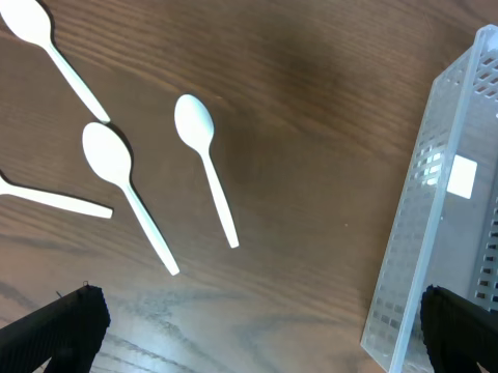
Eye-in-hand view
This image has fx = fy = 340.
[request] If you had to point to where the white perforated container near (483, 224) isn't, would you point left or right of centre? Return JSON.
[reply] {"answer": "left"}
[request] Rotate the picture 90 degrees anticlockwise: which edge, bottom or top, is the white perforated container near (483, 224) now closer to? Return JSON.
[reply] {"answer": "top"}
